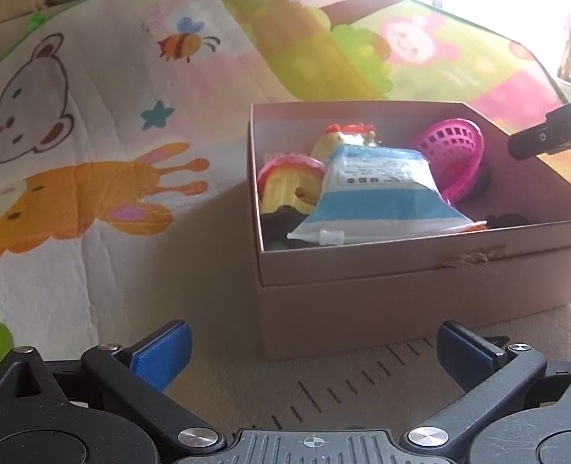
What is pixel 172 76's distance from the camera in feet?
1.522

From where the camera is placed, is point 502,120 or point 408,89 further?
point 408,89

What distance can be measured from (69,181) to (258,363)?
304mm

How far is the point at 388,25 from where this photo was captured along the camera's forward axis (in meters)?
0.465

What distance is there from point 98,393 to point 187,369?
10.5cm

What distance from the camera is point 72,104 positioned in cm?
48.0

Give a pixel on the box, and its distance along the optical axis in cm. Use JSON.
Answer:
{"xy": [426, 271], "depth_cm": 16.5}

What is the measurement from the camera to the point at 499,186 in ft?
0.895

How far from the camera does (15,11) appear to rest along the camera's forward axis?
778 millimetres

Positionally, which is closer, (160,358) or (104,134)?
(160,358)

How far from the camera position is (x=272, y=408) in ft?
0.552

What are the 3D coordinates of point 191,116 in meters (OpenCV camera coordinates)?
(-0.117, -0.140, 0.454)

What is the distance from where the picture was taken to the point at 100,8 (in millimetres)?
497

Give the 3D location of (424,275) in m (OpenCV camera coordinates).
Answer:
(0.062, 0.020, 0.165)

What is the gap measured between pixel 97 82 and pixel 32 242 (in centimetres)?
30.6

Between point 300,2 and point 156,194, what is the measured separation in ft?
1.121

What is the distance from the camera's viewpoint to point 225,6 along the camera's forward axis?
0.469 meters

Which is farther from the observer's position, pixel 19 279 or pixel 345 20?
pixel 345 20
